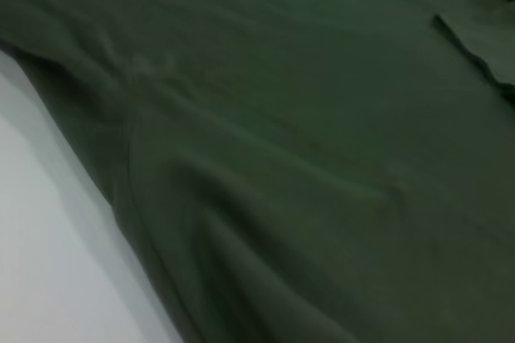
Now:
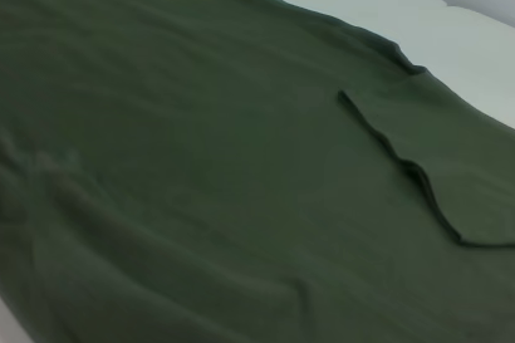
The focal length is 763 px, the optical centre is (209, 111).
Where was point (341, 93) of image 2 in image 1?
[436, 17]
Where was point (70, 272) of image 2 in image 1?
[172, 164]
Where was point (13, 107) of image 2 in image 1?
[109, 14]
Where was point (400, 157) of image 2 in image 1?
[498, 81]
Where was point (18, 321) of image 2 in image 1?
[123, 205]
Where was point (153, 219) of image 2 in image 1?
[249, 123]
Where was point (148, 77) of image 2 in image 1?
out of view
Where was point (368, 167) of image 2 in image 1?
[465, 89]
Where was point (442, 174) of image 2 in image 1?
out of view
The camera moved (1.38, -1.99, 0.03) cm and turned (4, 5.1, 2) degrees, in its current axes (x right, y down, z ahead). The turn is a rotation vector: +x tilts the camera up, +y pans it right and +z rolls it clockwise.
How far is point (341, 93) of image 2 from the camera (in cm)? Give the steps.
In image 1: (436, 17)
Lens distortion: small
Corrected for the turn = (436, 17) rotated by (-4, -5.1, -2) degrees = (360, 66)
Shift in y = 66 - 93 = -27 px
Pixels from centre = 66 - 111 = -45 px
Depth = (focal length * move down - pixels from centre * move ahead) / shift = (763 * (-1.99) - (-45) * 0.03) / (-27) = (-1518.37 - (-1.35)) / (-27) = -1517.02 / (-27) = 56.2 cm
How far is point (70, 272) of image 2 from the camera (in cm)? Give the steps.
In image 1: (172, 164)
Lens distortion: small
Corrected for the turn = (172, 164) rotated by (-4, -5.1, -2) degrees = (106, 221)
Shift in y = 221 - 272 = -51 px
Pixels from centre = 221 - 111 = 110 px
Depth = (focal length * move down - pixels from centre * move ahead) / shift = (763 * (-1.99) - 110 * 0.03) / (-51) = (-1518.37 - 3.3) / (-51) = -1521.67 / (-51) = 29.8 cm
